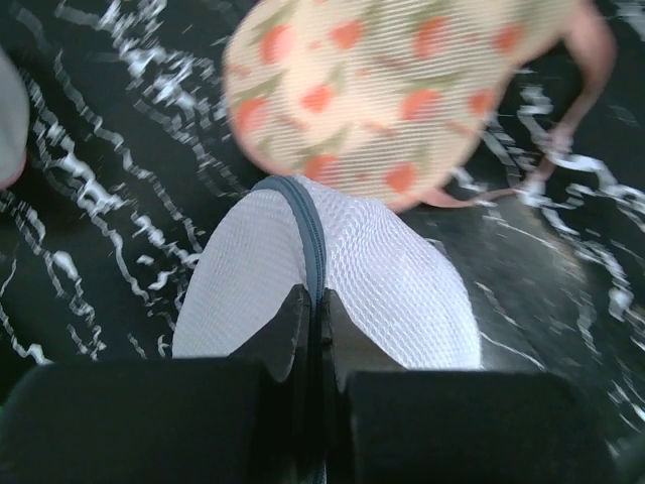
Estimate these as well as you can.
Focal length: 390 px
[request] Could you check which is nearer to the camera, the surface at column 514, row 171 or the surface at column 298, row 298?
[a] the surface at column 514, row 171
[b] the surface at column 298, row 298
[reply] b
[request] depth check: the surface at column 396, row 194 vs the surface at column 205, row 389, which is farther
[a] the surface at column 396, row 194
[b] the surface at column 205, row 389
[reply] a
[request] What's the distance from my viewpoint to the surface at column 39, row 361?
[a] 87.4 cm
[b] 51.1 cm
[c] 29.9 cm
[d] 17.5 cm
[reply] c
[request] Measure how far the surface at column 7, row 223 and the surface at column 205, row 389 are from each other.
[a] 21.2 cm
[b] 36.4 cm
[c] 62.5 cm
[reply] b
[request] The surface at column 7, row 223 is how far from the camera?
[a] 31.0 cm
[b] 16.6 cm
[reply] a
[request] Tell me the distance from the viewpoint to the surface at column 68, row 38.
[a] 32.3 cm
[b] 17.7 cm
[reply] a
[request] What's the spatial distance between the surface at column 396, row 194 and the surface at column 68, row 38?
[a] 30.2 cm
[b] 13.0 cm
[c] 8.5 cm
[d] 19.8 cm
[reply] a
